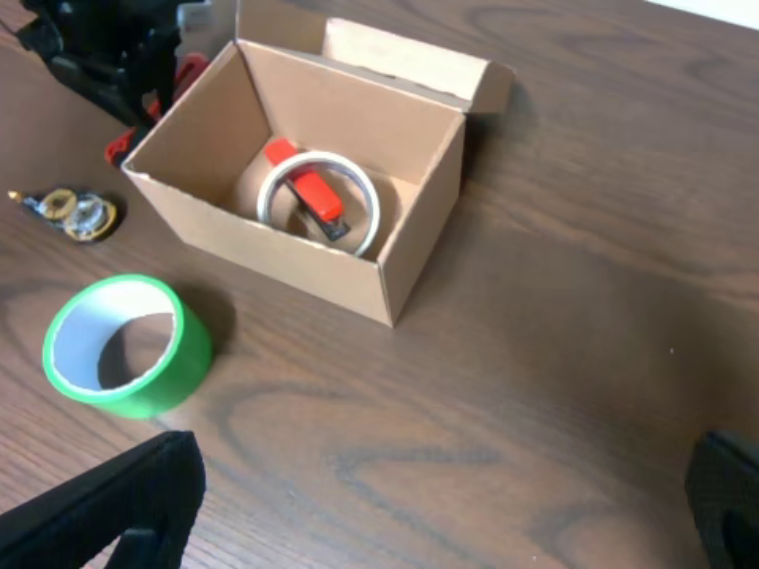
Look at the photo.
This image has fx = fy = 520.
Pushing the green roll rightward: does that bring it nearer the image centre?
yes

Is a right pan the correct fix for the green roll being off-centre?
no

